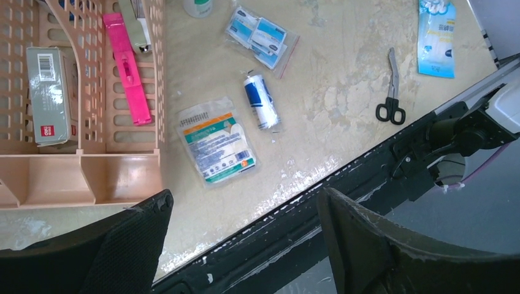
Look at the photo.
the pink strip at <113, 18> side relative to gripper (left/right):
left
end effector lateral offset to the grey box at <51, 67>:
left 24.2 cm
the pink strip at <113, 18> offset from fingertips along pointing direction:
29.5 cm
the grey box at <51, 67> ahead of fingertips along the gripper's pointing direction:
19.7 cm
